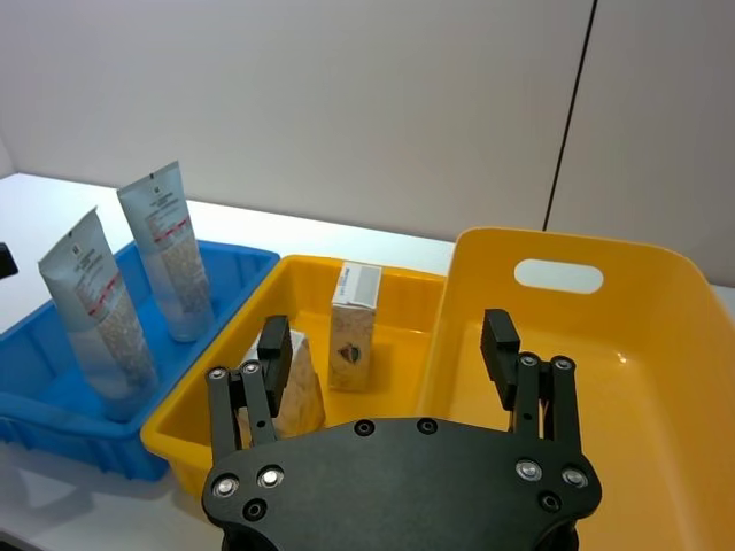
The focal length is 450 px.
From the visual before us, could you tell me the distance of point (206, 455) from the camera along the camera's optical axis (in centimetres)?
27.6

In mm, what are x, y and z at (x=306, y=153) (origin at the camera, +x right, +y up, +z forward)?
(-88, 168, 626)

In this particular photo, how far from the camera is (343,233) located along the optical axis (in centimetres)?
64.7

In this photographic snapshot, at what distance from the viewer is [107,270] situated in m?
0.326

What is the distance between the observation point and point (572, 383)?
5.80 inches

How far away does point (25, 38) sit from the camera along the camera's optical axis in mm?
639

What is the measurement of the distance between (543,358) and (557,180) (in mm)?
229

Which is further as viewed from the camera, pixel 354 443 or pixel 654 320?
pixel 654 320

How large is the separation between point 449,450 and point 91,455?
13.11 inches

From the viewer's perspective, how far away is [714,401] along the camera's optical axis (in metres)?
0.321

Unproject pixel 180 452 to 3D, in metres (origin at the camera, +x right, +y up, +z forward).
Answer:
(-0.118, -0.112, 0.280)

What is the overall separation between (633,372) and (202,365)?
39.5 cm

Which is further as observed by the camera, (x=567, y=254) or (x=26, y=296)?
(x=26, y=296)

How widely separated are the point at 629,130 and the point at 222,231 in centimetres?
53.2

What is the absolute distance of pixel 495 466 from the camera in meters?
0.109

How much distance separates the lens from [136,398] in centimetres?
36.9

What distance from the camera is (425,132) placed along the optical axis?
1.841 ft

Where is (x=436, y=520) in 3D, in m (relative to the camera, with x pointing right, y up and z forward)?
(0.015, -0.054, 0.098)

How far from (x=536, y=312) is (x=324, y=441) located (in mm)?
389

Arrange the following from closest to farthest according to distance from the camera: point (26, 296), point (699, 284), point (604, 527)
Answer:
point (604, 527)
point (699, 284)
point (26, 296)

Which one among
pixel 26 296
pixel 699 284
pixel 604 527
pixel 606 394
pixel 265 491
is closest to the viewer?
pixel 265 491

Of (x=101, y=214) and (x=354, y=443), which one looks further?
(x=101, y=214)

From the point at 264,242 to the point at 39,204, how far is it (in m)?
0.382
